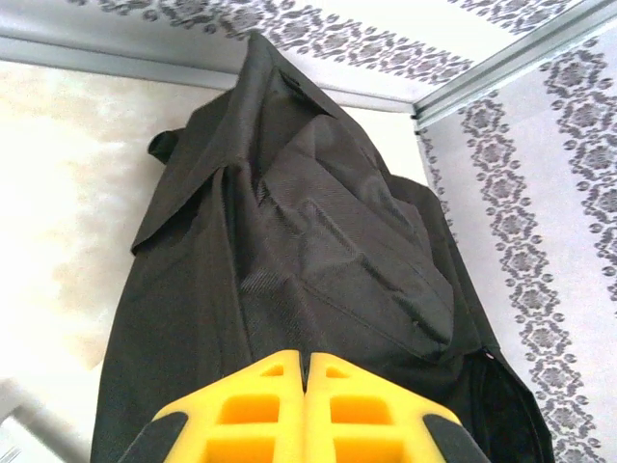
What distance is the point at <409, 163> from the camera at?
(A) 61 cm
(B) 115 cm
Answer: A
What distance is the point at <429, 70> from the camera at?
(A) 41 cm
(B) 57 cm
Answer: B
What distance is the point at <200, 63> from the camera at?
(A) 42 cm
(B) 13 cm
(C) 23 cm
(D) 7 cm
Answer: A
